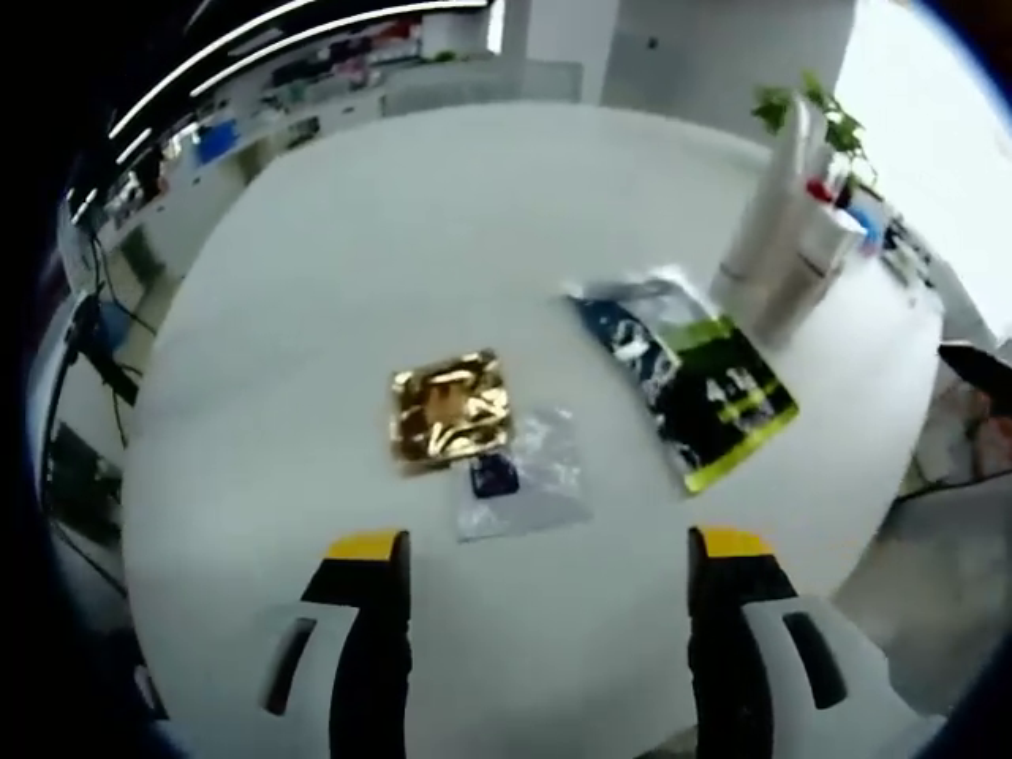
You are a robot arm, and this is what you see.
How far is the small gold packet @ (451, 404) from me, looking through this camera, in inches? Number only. 7.0
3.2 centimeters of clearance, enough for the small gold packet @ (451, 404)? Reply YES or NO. NO.
